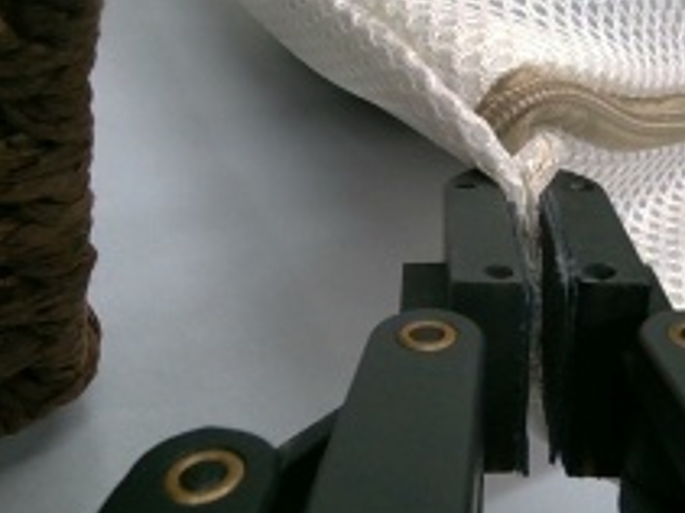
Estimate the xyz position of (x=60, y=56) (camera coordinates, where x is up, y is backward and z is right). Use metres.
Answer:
(0.017, -0.065, -0.024)

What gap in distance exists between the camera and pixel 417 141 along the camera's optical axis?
0.18 meters

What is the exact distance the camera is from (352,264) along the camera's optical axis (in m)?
0.15

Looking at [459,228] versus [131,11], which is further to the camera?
[131,11]

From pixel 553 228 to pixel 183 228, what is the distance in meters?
0.08

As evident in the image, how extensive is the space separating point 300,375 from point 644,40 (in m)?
0.10

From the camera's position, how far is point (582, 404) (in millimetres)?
79

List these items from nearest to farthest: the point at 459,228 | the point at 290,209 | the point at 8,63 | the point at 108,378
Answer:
1. the point at 8,63
2. the point at 459,228
3. the point at 108,378
4. the point at 290,209

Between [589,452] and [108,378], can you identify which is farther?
[108,378]

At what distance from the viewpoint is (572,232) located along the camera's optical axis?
3.40 inches

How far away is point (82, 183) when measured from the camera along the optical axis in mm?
79

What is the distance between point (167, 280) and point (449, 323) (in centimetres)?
7.5

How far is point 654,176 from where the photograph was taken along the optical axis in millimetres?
141

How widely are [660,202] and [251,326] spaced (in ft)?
0.28

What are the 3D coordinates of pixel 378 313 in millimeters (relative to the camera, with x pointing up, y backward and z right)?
(-11, -142, 8)

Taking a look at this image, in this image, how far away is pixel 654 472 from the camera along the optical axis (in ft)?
0.23

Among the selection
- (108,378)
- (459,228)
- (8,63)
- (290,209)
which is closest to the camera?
(8,63)

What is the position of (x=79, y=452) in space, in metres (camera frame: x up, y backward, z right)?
(-0.029, -0.113, -0.038)

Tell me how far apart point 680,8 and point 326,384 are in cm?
10.9

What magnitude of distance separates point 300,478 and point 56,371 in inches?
2.01

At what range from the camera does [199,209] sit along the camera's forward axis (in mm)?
146

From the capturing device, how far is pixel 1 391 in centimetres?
10.2
